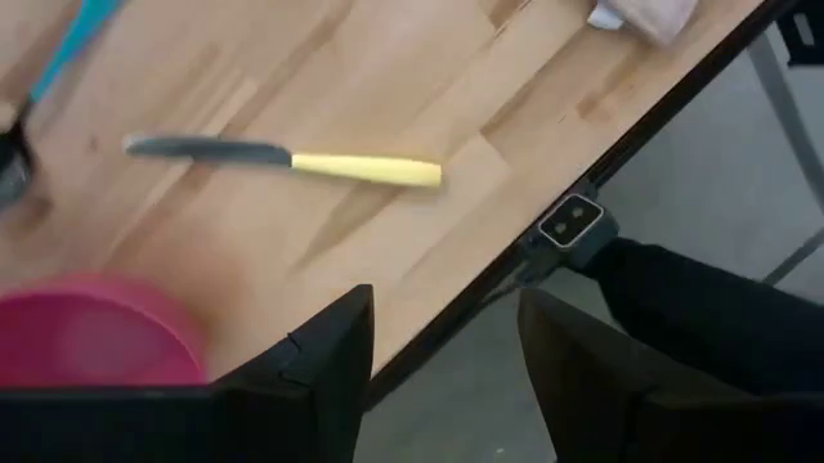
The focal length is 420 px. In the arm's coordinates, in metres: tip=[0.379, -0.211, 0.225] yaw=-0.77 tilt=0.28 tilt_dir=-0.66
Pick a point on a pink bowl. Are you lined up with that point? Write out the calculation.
Pink bowl: at (95, 332)
Spot straight below the gripper: (349, 174)
Gap right in the image ~ -0.193 m
Gap up in the image ~ -0.112 m
Image right, in the arm's axes = (cos(yaw), sin(yaw)) = (cos(-0.77), sin(-0.77)) = (0.718, -0.696)
Image up, in the arm's axes = (-sin(yaw), cos(yaw)) = (0.696, 0.718)
Move = gap right * image right + gap up * image up = -0.193 * (0.718, -0.696) + (-0.112) * (0.696, 0.718) = (-0.217, 0.054) m
New position = tip + move = (0.379, -0.211) + (-0.217, 0.054) = (0.162, -0.157) m
Length of the move = sqrt((-0.217)**2 + 0.054**2) = 0.224 m
Lined up (within 0.02 m)? 0.224 >= 0.02, so no
